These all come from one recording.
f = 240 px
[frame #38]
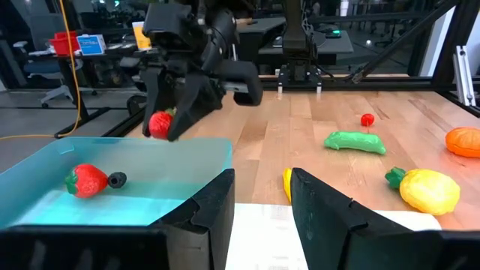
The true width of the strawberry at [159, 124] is 24 mm.
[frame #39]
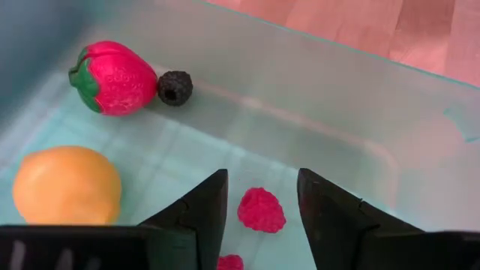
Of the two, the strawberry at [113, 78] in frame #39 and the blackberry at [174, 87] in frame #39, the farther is the blackberry.
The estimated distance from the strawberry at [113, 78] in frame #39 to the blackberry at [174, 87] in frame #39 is 36 mm.
